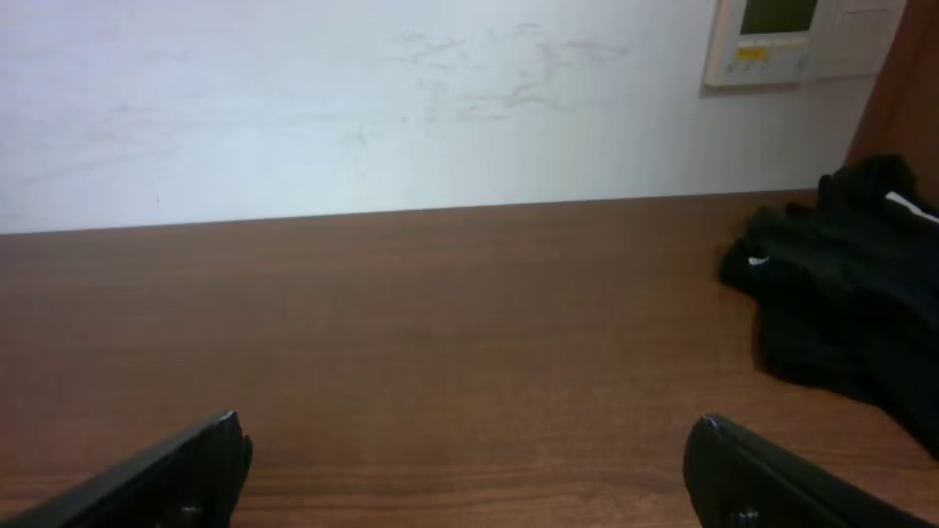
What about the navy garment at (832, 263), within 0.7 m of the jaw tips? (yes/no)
yes
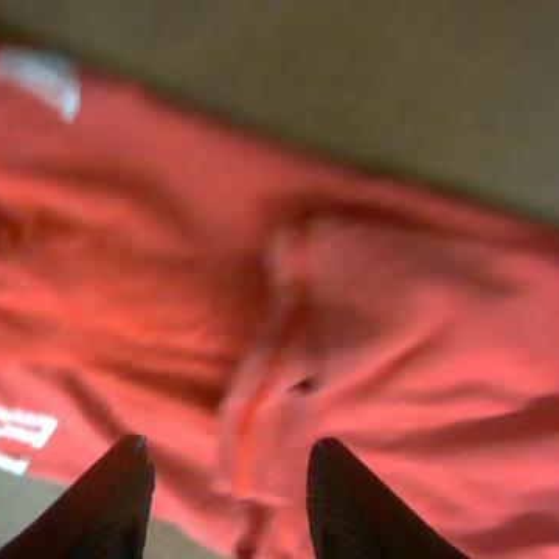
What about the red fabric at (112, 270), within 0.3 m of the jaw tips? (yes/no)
yes
